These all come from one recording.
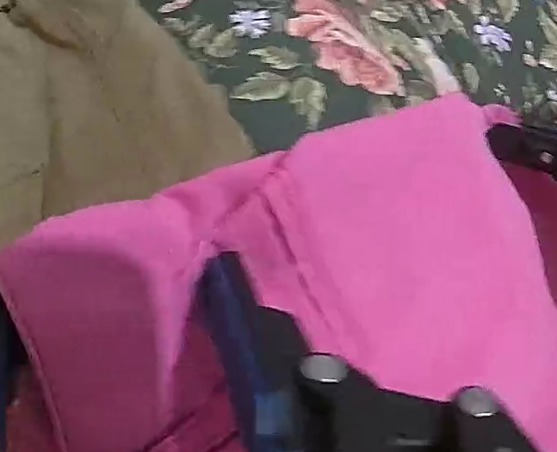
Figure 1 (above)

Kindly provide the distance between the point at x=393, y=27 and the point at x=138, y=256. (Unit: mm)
176
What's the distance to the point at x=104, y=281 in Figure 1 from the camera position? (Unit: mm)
99
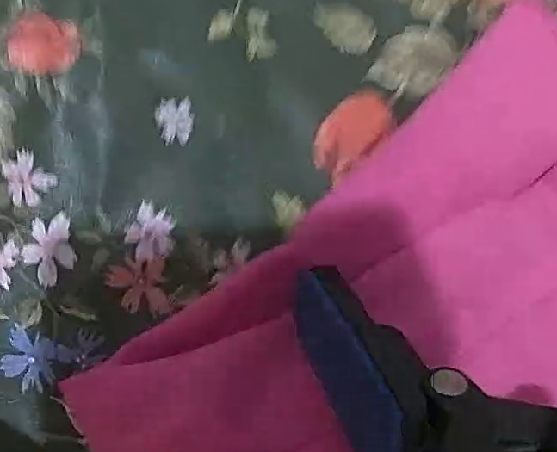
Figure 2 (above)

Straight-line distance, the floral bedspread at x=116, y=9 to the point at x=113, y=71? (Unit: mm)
18
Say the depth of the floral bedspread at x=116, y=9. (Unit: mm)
127
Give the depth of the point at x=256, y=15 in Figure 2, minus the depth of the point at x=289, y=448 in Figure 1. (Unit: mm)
66
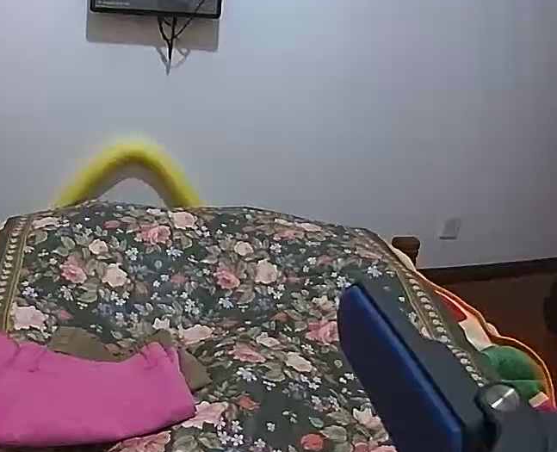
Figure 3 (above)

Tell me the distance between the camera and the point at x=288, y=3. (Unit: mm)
1632
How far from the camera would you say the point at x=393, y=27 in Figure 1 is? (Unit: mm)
226
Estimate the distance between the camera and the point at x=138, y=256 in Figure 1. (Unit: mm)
102
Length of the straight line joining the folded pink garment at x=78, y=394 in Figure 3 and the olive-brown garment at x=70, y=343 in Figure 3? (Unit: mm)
136
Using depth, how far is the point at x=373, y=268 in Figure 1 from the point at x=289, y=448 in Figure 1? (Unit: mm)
67
